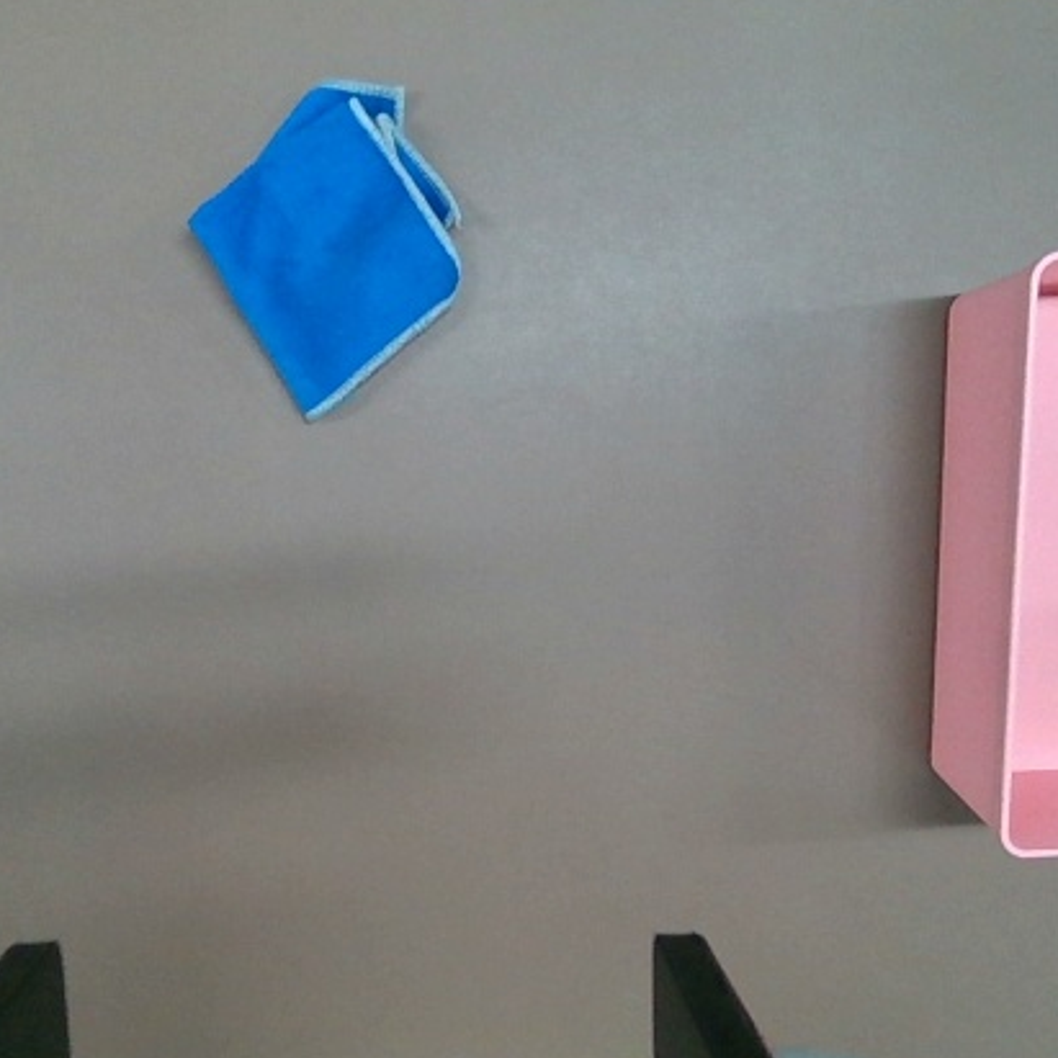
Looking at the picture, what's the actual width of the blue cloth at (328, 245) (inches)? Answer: That'd be about 5.5 inches.
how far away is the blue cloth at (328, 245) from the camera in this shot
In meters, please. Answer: Maybe 0.575 meters.
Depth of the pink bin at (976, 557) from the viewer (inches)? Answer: The camera is 22.3 inches from the pink bin at (976, 557).
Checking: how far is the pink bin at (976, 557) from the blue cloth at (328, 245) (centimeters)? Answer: 41.3 centimeters or so.
